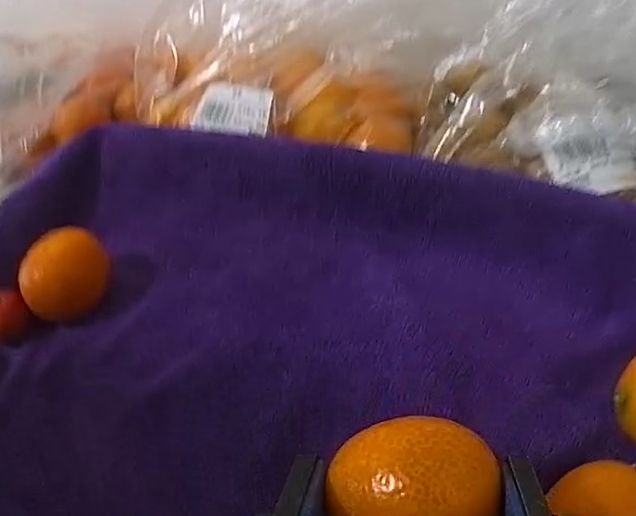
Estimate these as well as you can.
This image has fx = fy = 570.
From where the picture was taken, the surface at (x=475, y=485) is about 9.7 centimeters away.
From the viewpoint, the red fruit located at (x=4, y=314) is farther than the surface at (x=297, y=494) by approximately 11.5 centimeters.
The direct distance between the red fruit located at (x=4, y=314) and the oval orange kumquat located at (x=413, y=489) works out to 19.1 centimeters.
The surface at (x=98, y=271) appears at a camera distance of 22.1 centimeters.
